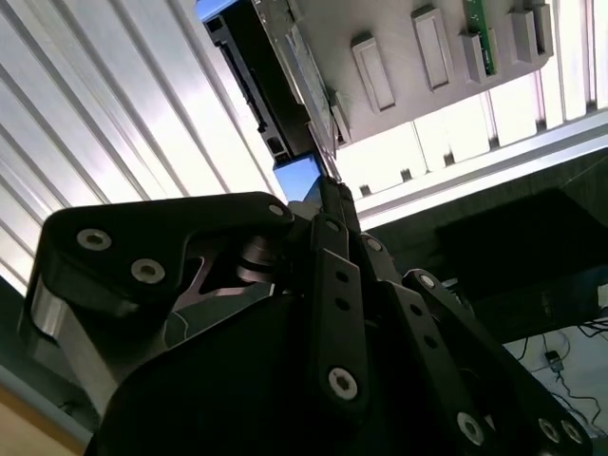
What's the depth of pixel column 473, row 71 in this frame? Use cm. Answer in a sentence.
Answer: Relative to the camera, pixel column 473, row 71 sits at a depth of 27.8 cm.
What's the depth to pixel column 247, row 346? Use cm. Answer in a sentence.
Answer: The camera sees pixel column 247, row 346 at a depth of 7.2 cm.
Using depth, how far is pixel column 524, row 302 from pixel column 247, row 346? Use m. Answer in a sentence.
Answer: distance from pixel column 524, row 302 to pixel column 247, row 346 is roughly 1.178 m
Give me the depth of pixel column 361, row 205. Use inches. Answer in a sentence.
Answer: From the lens, pixel column 361, row 205 is about 14.4 in away.
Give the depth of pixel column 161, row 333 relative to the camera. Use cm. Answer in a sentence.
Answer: Seen from the camera, pixel column 161, row 333 lies at a depth of 7.6 cm.
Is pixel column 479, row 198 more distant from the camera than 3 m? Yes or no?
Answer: no
